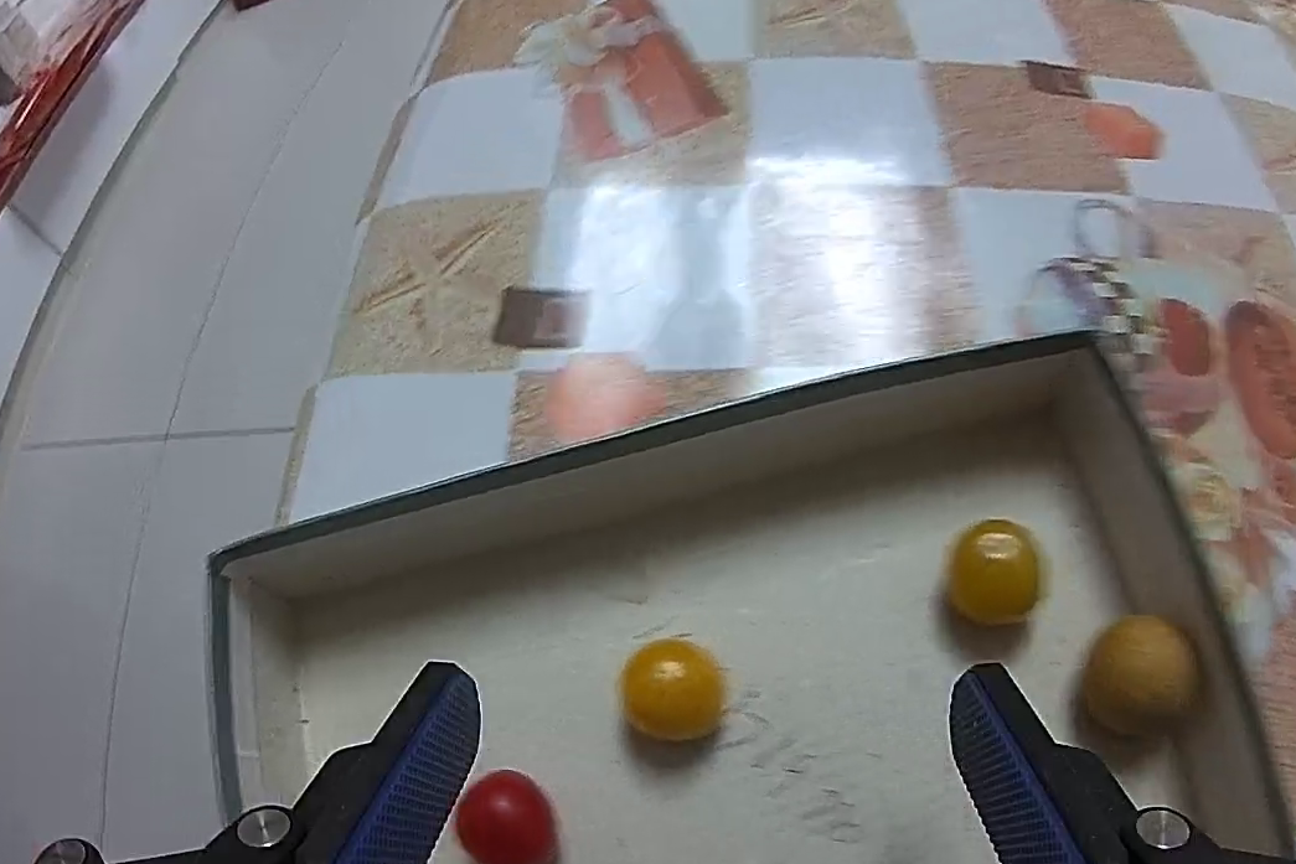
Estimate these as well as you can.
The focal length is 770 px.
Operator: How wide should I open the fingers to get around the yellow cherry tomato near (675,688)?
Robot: 0.021 m
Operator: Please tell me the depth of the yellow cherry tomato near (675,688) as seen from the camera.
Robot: 0.144 m
